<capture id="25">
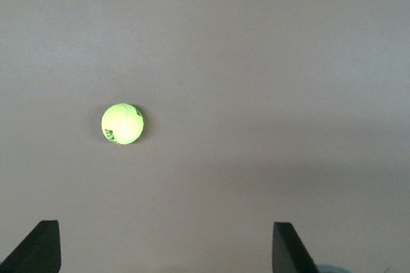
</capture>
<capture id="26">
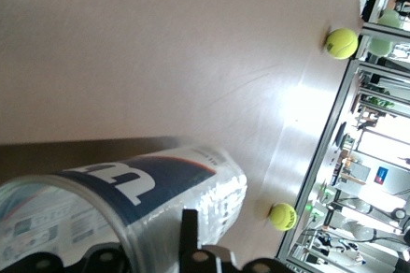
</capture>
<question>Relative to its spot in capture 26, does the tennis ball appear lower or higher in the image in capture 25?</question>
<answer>Lower.</answer>
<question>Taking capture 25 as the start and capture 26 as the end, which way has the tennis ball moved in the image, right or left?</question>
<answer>Right.</answer>
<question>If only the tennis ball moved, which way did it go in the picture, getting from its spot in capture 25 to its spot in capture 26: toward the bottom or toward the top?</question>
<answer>Toward the top.</answer>
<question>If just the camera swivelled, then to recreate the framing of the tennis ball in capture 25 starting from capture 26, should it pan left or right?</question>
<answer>Right.</answer>
